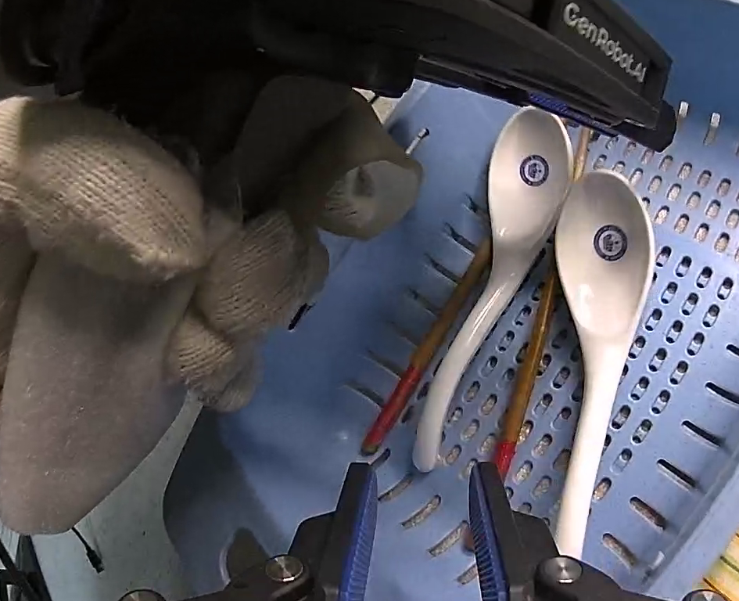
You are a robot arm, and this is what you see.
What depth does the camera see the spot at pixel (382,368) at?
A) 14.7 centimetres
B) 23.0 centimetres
B

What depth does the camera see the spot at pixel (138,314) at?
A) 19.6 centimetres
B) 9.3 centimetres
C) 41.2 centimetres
B

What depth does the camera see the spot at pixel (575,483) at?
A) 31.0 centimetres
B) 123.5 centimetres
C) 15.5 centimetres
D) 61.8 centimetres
C

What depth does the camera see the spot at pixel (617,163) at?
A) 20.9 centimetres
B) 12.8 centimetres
A

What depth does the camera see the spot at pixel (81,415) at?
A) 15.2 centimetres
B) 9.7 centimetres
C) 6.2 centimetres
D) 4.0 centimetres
B

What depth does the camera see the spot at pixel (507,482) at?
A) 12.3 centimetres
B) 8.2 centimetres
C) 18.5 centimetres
C

